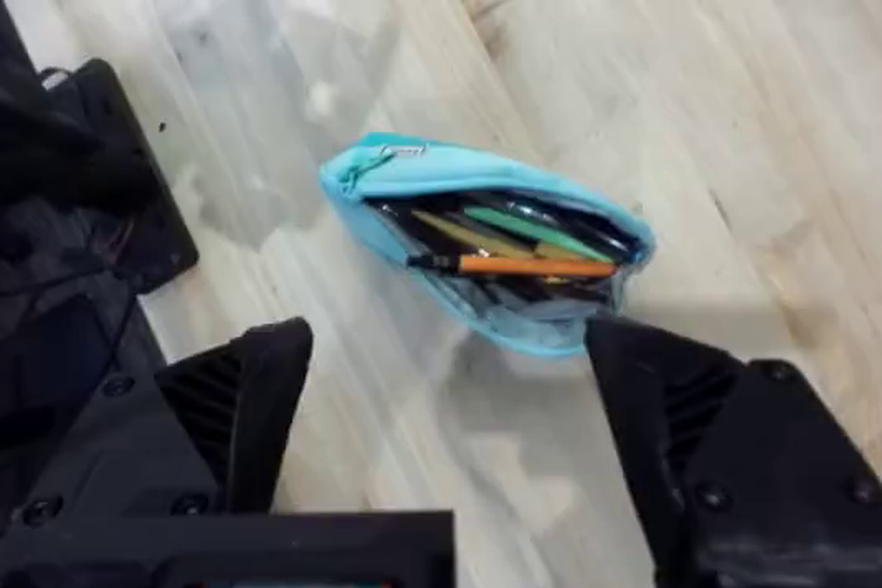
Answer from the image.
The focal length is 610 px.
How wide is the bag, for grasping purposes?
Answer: 98 mm
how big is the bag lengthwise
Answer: 207 mm
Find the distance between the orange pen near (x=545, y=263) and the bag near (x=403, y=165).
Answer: 110 mm
